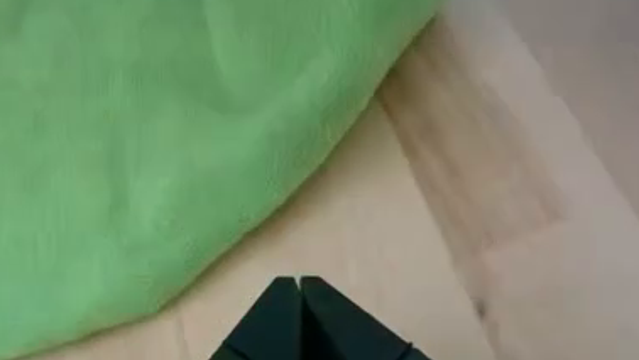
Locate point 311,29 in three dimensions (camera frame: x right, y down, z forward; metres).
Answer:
(-0.003, -0.048, 0.181)

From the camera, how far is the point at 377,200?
0.18 m

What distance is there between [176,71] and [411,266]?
4.50 inches

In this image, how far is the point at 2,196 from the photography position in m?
0.23

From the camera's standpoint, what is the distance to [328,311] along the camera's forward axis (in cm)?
8.8

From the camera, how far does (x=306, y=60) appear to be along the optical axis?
183 mm

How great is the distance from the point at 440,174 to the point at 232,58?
0.08 m

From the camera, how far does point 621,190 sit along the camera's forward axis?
0.16m

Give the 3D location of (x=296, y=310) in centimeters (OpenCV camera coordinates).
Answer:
(-0.4, 2.1, 8.9)

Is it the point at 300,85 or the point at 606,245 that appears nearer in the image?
the point at 606,245

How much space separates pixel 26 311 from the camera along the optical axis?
0.685ft

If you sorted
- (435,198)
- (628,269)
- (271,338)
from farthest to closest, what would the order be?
1. (435,198)
2. (628,269)
3. (271,338)

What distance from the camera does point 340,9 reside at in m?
0.18

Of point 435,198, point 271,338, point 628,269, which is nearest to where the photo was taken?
point 271,338

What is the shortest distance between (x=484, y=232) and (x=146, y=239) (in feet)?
0.38

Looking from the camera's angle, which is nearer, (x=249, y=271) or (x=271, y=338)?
(x=271, y=338)

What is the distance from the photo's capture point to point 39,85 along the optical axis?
226 mm

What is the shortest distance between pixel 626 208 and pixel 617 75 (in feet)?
0.13

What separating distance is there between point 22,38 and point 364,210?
167mm

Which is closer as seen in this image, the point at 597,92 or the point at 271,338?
the point at 271,338

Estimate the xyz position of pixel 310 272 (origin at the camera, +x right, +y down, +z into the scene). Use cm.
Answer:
(-0.4, 3.1, 18.1)

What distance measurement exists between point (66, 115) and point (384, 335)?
191 mm

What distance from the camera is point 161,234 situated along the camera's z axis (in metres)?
0.19
